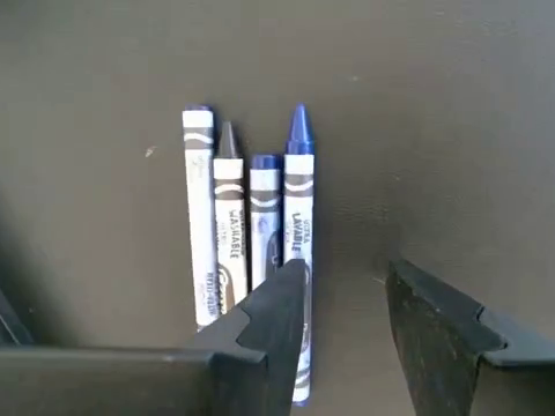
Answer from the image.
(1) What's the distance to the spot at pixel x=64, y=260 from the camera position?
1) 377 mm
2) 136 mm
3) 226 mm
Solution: 2)
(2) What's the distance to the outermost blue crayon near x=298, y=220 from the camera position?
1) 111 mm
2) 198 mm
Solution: 1)
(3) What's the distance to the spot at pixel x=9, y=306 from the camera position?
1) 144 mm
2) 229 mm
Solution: 1)
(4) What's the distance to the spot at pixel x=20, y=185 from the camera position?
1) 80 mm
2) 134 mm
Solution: 2)
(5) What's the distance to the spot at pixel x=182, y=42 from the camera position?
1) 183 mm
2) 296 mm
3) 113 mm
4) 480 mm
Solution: 3)
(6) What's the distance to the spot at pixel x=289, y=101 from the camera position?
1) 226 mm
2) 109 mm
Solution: 2)
